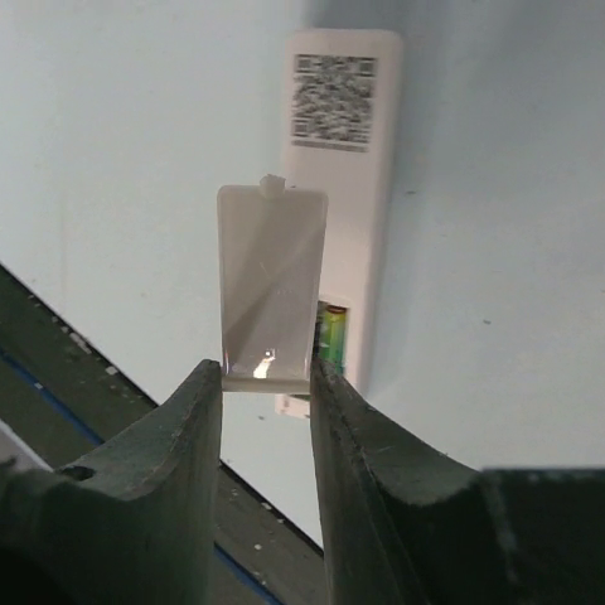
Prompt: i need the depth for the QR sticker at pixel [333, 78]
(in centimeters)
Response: About 16.7 centimeters.

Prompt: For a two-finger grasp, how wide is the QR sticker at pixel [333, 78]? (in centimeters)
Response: About 2.6 centimeters.

